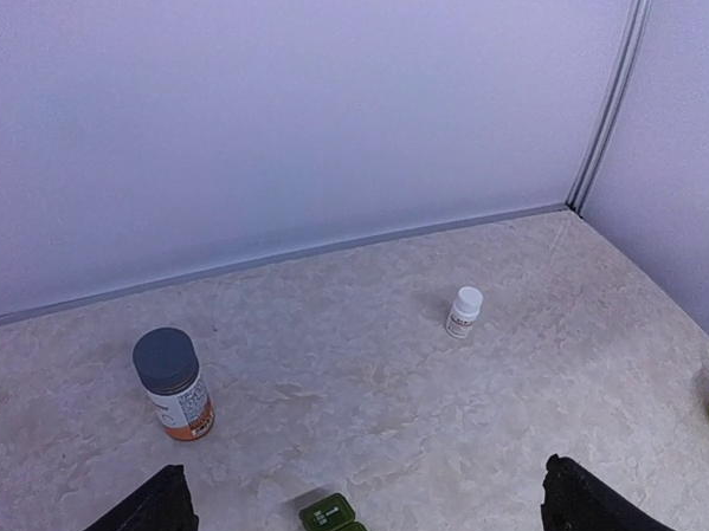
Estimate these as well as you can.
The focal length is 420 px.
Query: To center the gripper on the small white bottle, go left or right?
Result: right
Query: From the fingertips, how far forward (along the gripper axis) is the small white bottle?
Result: 342 mm
